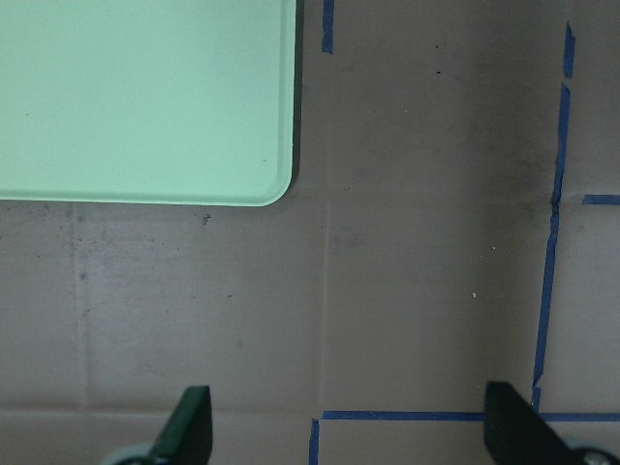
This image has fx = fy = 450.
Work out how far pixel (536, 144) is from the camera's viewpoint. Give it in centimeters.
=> 44.3 centimeters
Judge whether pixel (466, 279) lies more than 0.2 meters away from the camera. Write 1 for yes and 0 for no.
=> 1
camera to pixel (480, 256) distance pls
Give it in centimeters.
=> 45.9 centimeters
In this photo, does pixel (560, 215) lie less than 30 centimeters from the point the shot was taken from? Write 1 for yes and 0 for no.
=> 0
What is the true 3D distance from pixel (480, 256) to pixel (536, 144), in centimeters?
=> 12.3 centimeters
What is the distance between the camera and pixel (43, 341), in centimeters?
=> 45.9 centimeters
